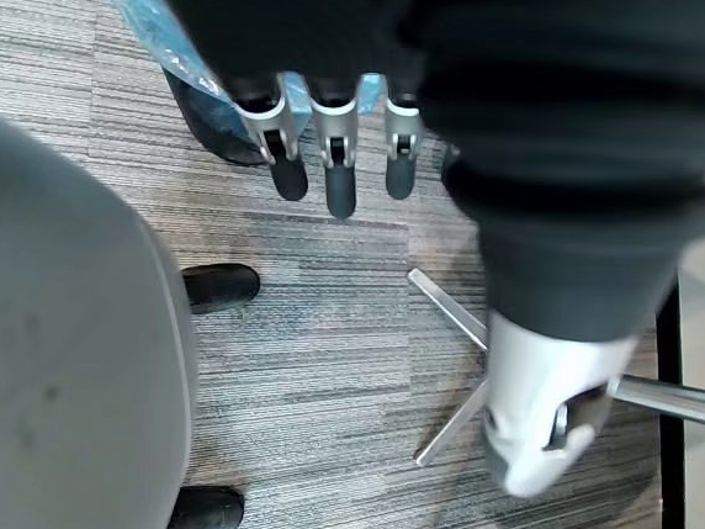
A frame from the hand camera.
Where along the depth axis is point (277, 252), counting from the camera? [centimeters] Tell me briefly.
58.1 centimeters, roughly.
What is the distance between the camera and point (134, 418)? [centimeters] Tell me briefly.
Around 14.7 centimeters.
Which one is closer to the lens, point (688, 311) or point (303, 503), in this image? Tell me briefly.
Point (303, 503) is closest.
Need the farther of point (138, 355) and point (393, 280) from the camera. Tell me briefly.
Point (393, 280), it's more distant.
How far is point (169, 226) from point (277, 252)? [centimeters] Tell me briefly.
roughly 14.9 centimeters
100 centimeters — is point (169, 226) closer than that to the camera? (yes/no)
Yes.
